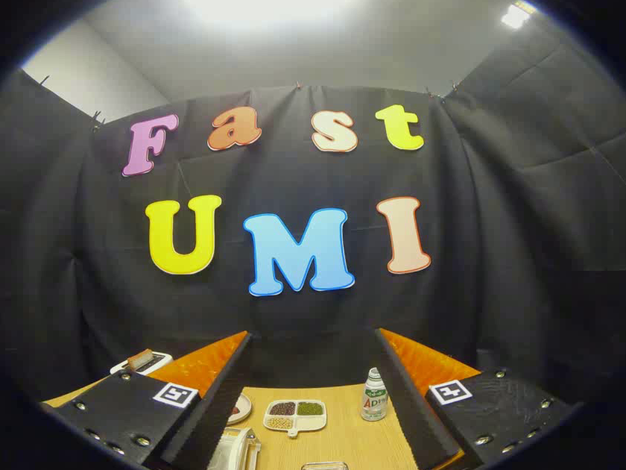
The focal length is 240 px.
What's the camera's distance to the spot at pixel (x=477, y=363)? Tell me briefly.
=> The camera is 606 mm from the spot at pixel (x=477, y=363).
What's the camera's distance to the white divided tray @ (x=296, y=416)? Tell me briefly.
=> The camera is 423 mm from the white divided tray @ (x=296, y=416).
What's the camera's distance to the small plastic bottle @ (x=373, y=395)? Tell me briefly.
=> The camera is 380 mm from the small plastic bottle @ (x=373, y=395).
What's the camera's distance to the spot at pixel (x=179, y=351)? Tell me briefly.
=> The camera is 646 mm from the spot at pixel (x=179, y=351).
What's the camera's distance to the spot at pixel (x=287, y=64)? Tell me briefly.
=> The camera is 1380 mm from the spot at pixel (x=287, y=64).
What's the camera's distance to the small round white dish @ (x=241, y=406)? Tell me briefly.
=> The camera is 463 mm from the small round white dish @ (x=241, y=406).
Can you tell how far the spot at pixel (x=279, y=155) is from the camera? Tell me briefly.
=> Depth: 727 mm.
